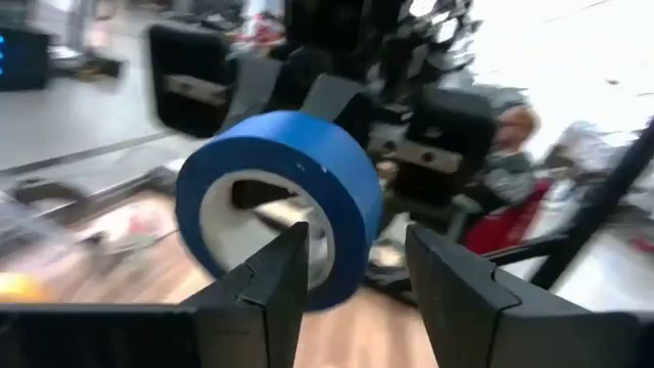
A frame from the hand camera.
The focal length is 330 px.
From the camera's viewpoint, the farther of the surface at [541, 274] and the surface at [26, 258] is the surface at [541, 274].
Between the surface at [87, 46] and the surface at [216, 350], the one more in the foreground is the surface at [216, 350].
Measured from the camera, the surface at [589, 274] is 355 cm away.
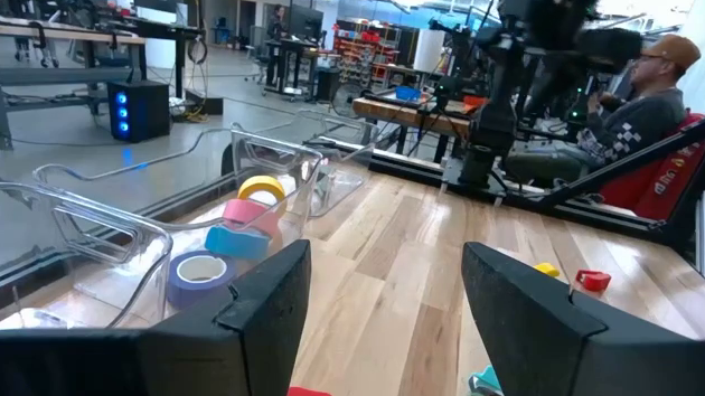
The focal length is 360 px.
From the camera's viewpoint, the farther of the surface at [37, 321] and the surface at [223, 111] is the surface at [223, 111].
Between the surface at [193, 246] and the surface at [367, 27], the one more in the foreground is the surface at [193, 246].
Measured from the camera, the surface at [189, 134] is 382 cm away.
